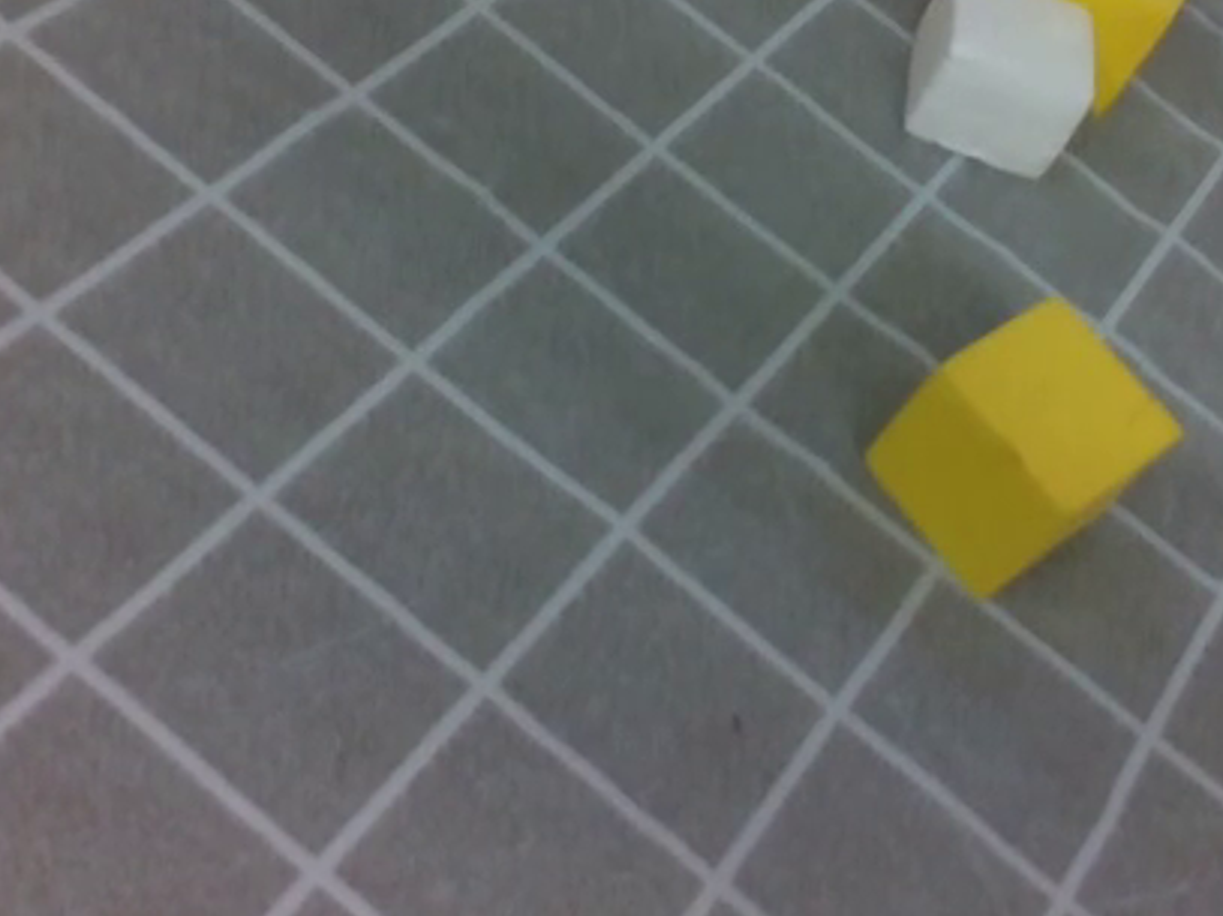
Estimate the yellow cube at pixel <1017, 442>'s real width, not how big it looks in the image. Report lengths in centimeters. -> 4.9 centimeters
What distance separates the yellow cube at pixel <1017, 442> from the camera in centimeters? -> 31.9 centimeters
